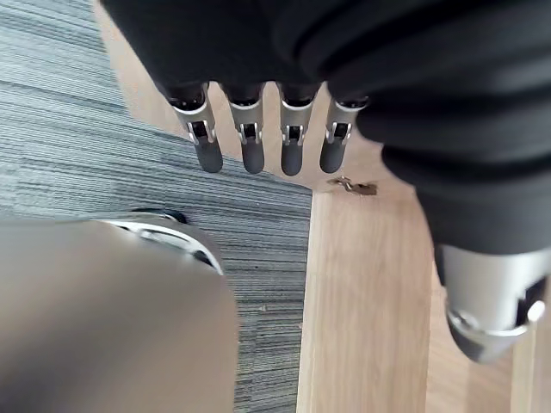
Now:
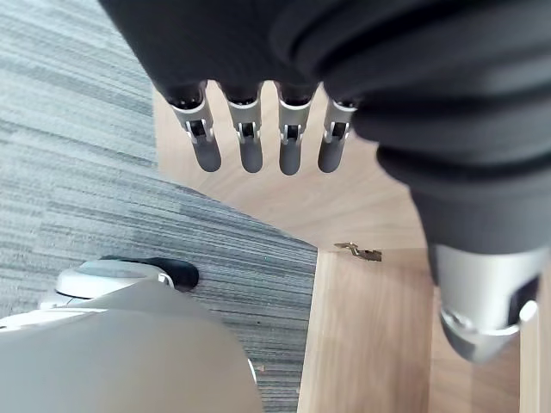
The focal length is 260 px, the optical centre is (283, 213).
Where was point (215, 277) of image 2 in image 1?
[207, 226]
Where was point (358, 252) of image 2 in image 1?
[351, 186]
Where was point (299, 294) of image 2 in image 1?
[295, 238]
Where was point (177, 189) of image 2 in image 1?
[155, 136]
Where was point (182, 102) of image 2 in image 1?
on the gripper
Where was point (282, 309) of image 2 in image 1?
[279, 253]
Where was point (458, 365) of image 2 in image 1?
hidden
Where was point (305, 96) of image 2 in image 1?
on the gripper
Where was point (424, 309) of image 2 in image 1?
[423, 243]
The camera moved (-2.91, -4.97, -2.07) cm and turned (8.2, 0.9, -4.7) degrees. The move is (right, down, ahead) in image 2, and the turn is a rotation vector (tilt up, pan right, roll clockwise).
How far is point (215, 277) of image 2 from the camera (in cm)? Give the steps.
In image 1: (207, 226)
Lens distortion: small
Corrected for the turn = (207, 226) rotated by (-8.2, -0.9, 4.7) degrees = (199, 257)
Disparity in y = 257 - 277 = -20 px
Pixels from centre = 257 - 213 = 44 px
Depth = (focal length * move down - pixels from centre * move ahead) / disparity = (260 * (-4.97) - 44 * (-2.07)) / (-20) = (-1292.2 - (-91.08)) / (-20) = -1201.12 / (-20) = 60.1 cm
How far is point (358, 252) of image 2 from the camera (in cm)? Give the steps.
In image 1: (351, 186)
Lens distortion: small
Corrected for the turn = (351, 186) rotated by (-8.2, -0.9, 4.7) degrees = (347, 229)
Disparity in y = 229 - 252 = -23 px
Pixels from centre = 229 - 213 = 16 px
Depth = (focal length * move down - pixels from centre * move ahead) / disparity = (260 * (-4.97) - 16 * (-2.07)) / (-23) = (-1292.2 - (-33.12)) / (-23) = -1259.08 / (-23) = 54.7 cm
